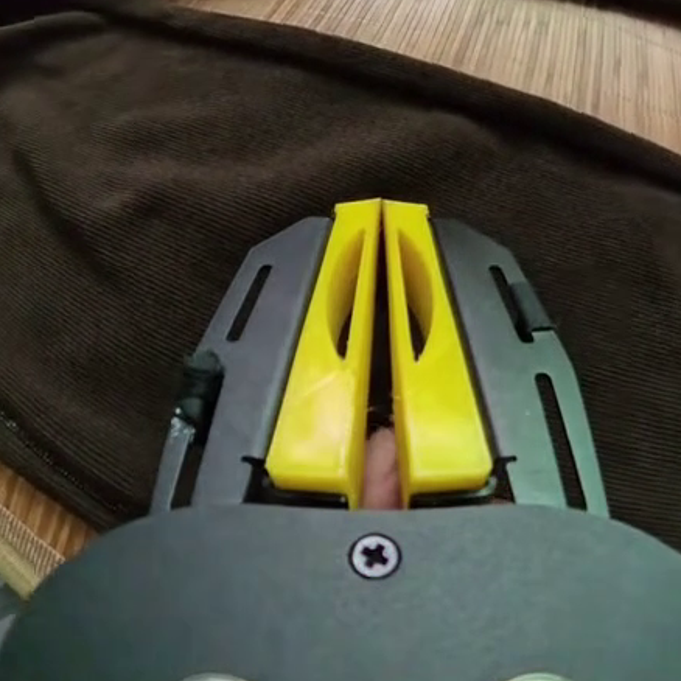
1. In terms of depth, which comes first from the camera: pixel (41, 428) or pixel (6, 165)?
pixel (41, 428)
2. How much farther into the scene does pixel (154, 25) lie than pixel (126, 286)? (in centimeters)
3.1
3. Compare the depth of pixel (98, 2) and pixel (268, 176); which is closer to the camera?
pixel (268, 176)
4. Estimate how far from the lens pixel (621, 129) is. (in centimeters)
17.7
5. How far would I have to move to get from pixel (98, 2) to pixel (126, 286) in a straight line? (in centimeters)
23.6
